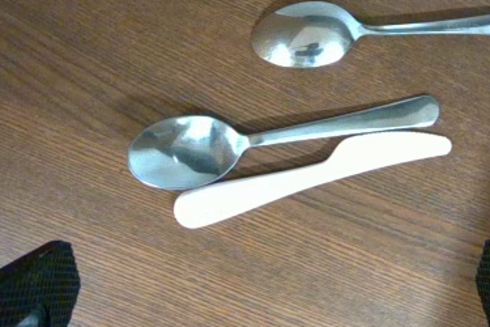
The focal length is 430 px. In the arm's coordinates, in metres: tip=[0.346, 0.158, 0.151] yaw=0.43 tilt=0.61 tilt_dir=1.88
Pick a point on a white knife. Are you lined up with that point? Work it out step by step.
White knife: at (217, 202)
Where the gripper would land if it went straight down: (257, 208)
Gap right in the picture ≈ -0.023 m
Gap up in the picture ≈ 0.004 m
Picture right, in the arm's axes = (cos(yaw), sin(yaw)) = (cos(0.43), sin(0.43)) = (0.909, 0.417)
Picture up, in the arm's axes = (-sin(yaw), cos(yaw)) = (-0.417, 0.909)
Move = gap right · picture right + gap up · picture up = -0.023 · (0.909, 0.417) + 0.004 · (-0.417, 0.909) = (-0.023, -0.006) m
New position = tip + move = (0.346, 0.158) + (-0.023, -0.006) = (0.323, 0.152) m
Length of the move = √((-0.023)² + (-0.006)²) = 0.024 m
Lined up (within 0.02 m)? 0.024 ≥ 0.02, so no
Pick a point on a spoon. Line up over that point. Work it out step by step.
Spoon: at (310, 32)
Where the gripper would land if it went straight down: (257, 208)
Gap right in the picture ≈ 0.031 m
Gap up in the picture ≈ 0.109 m
Picture right, in the arm's axes = (cos(yaw), sin(yaw)) = (cos(0.43), sin(0.43)) = (0.909, 0.417)
Picture up, in the arm's axes = (-sin(yaw), cos(yaw)) = (-0.417, 0.909)
Move = gap right · picture right + gap up · picture up = 0.031 · (0.909, 0.417) + 0.109 · (-0.417, 0.909) = (-0.017, 0.112) m
New position = tip + move = (0.346, 0.158) + (-0.017, 0.112) = (0.329, 0.270) m
Length of the move = √((-0.017)² + 0.112²) = 0.113 m
Already lined up (within 0.02 m)? 0.113 ≥ 0.02, so no
